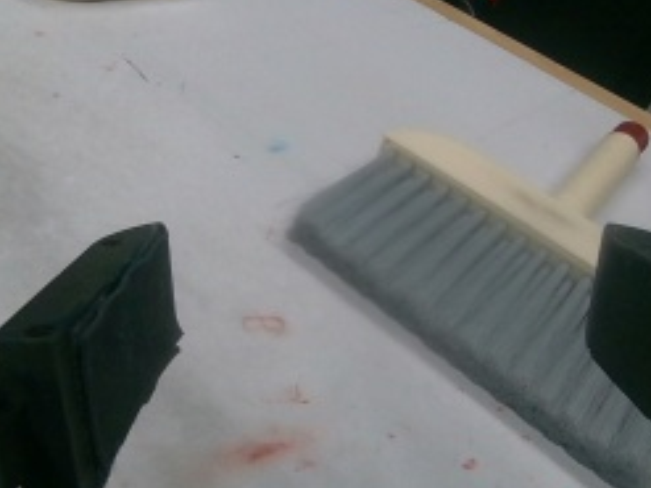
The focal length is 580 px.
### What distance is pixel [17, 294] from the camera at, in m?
0.174 m

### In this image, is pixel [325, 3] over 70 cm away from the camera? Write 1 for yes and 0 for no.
0

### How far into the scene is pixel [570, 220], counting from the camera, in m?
0.237 m

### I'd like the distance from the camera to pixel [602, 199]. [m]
0.279 m

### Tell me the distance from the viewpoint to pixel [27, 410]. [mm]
67 mm

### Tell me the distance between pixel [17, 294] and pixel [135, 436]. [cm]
6.0 cm

